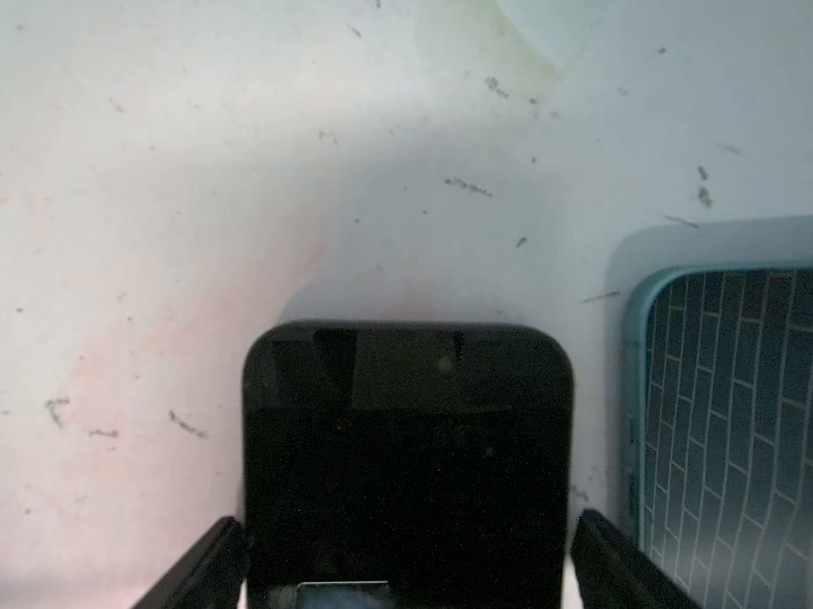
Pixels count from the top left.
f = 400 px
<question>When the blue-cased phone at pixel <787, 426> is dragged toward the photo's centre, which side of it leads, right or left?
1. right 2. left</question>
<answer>2</answer>
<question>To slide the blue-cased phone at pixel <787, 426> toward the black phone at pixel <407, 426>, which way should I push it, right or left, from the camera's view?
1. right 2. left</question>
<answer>2</answer>
